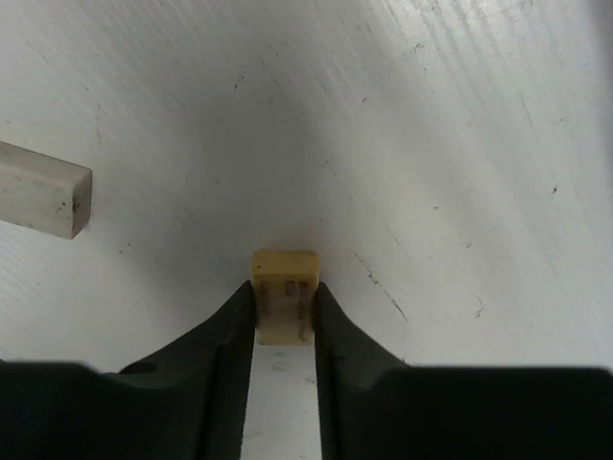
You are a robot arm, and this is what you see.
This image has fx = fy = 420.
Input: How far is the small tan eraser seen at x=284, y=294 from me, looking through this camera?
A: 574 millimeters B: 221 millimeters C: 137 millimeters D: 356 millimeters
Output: C
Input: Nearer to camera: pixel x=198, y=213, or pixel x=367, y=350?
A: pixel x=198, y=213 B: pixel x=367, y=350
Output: B
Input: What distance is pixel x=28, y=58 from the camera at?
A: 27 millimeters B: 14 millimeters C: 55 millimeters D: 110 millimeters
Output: D
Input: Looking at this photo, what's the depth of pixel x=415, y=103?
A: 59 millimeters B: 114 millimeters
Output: B
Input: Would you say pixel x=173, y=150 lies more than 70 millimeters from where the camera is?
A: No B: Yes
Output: B
